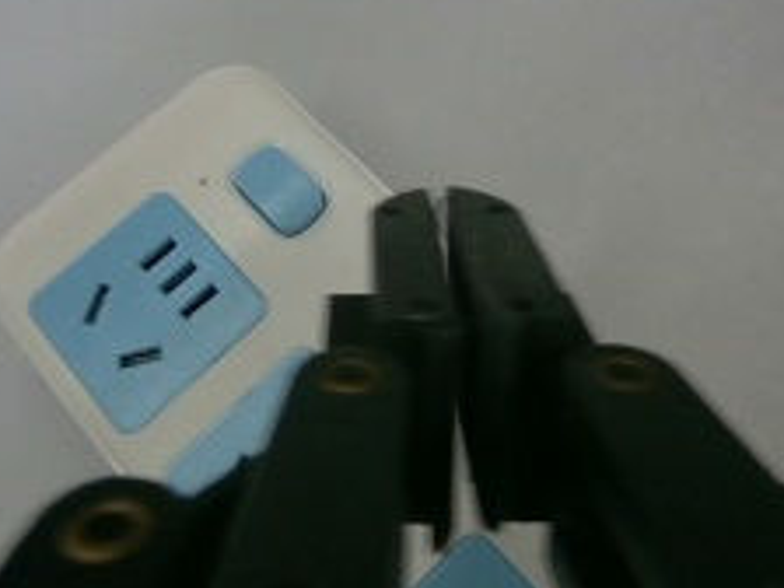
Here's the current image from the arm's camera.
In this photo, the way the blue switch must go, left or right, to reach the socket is left.
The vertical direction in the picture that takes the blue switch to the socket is down.
